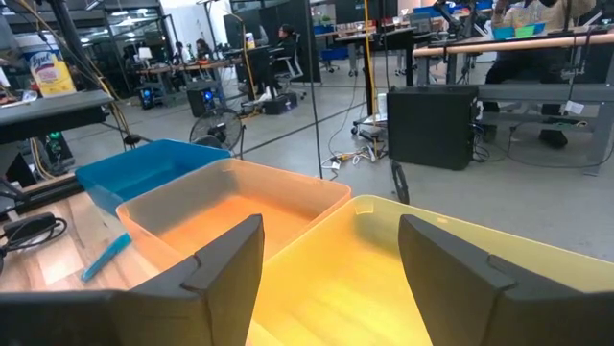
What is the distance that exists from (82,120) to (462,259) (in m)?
1.060

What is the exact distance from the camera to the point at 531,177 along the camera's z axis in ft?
6.754

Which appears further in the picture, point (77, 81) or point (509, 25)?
point (509, 25)

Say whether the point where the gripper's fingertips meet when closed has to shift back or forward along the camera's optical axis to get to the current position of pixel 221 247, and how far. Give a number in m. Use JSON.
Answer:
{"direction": "back", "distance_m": 0.032}

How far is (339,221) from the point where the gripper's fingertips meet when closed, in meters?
0.217

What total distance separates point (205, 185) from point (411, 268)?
43.2cm

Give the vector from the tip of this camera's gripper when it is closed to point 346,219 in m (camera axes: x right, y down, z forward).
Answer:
(0.036, 0.029, 0.225)

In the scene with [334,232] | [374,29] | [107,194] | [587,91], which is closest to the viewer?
[334,232]

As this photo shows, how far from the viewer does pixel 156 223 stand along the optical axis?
0.443m

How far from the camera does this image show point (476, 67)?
3546mm

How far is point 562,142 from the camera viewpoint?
93.61 inches

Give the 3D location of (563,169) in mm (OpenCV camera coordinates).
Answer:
(1758, -37, 2077)

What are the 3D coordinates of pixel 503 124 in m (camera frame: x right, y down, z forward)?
(1.621, -0.411, 2.503)

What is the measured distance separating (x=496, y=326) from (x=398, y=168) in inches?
84.30

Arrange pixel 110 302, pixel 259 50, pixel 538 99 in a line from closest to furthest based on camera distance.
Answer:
pixel 110 302, pixel 538 99, pixel 259 50

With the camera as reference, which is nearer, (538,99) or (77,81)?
(77,81)

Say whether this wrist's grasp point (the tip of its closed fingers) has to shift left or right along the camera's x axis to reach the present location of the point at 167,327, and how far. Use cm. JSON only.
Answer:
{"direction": "left", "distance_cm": 2.9}

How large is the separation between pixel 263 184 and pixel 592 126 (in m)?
2.738

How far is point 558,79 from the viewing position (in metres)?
2.122

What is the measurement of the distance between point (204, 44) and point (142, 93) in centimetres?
159.9

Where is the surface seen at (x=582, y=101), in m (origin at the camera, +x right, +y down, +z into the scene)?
(1.790, -0.472, 1.970)

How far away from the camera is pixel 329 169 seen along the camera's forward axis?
2.701 m

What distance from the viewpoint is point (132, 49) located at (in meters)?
5.166

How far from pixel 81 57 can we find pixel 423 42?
2.706 meters

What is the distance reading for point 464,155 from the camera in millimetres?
2216

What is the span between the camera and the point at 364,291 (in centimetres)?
30.1

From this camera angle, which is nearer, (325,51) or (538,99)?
(538,99)
